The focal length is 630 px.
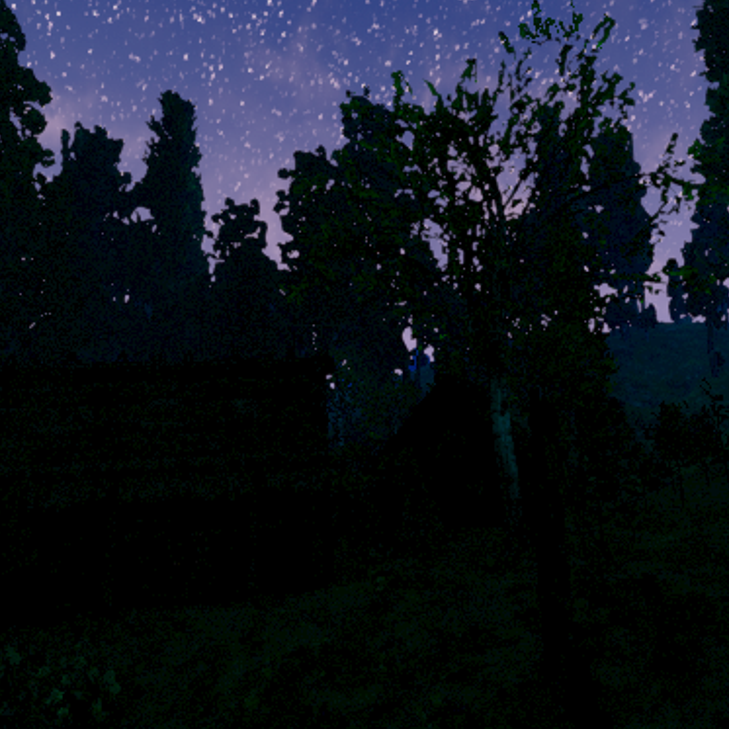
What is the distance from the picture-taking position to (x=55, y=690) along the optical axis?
1361 centimetres

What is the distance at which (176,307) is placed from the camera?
81.3 metres

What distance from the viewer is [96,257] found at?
82.4m

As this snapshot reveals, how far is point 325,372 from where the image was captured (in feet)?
82.9
